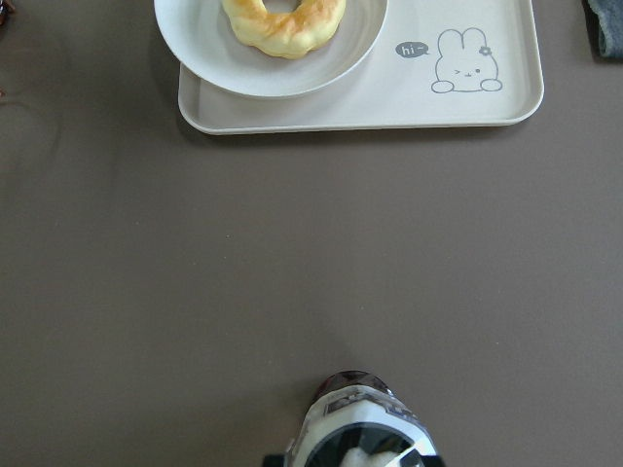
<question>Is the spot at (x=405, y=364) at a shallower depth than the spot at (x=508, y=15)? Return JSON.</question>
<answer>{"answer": true}</answer>
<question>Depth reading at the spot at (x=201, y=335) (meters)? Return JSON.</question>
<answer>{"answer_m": 0.351}</answer>
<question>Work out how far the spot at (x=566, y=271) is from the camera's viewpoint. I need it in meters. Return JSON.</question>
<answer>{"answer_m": 0.347}</answer>
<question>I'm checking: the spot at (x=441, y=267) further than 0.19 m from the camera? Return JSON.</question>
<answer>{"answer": true}</answer>
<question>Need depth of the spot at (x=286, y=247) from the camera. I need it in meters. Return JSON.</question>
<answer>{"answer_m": 0.363}</answer>
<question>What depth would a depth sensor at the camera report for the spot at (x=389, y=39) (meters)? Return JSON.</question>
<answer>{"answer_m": 0.400}</answer>
